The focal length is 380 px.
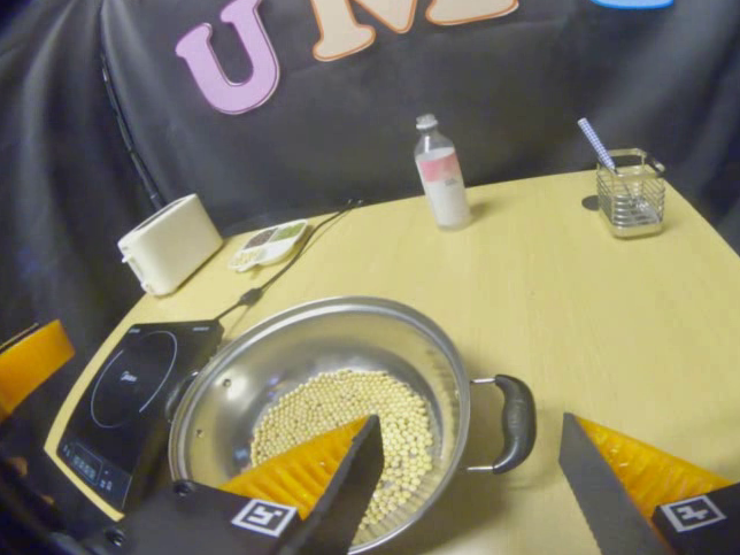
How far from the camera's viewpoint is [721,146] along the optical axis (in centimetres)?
42.1

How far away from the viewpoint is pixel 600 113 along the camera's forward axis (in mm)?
499

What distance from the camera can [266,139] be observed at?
2.486ft

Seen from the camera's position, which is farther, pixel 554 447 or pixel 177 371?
pixel 177 371

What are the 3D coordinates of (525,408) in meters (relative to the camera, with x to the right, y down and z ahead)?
(0.093, 0.095, 0.203)

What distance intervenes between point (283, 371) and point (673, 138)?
756 mm

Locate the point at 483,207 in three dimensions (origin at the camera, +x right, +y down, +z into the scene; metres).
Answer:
(0.189, -0.137, 0.598)

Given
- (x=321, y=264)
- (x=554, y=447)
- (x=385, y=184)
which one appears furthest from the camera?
(x=385, y=184)

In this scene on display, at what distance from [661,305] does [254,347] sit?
417 millimetres

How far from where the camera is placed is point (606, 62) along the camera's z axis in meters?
0.43

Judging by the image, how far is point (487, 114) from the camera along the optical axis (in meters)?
0.58

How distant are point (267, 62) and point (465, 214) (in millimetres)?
544

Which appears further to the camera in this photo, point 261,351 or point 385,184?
point 385,184

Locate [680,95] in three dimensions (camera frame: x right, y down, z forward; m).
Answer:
(0.513, -0.376, 0.401)

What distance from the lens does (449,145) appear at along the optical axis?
0.50 metres

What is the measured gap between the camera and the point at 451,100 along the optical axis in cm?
58.5

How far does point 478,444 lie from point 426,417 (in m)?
0.05

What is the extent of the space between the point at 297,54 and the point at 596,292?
27.62 inches

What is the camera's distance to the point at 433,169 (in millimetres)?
512

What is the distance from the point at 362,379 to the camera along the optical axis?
360 mm

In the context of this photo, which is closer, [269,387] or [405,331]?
[405,331]

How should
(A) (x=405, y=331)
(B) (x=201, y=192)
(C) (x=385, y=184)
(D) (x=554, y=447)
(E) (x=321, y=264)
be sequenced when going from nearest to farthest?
(D) (x=554, y=447)
(A) (x=405, y=331)
(E) (x=321, y=264)
(C) (x=385, y=184)
(B) (x=201, y=192)

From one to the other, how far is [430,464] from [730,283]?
1.208ft
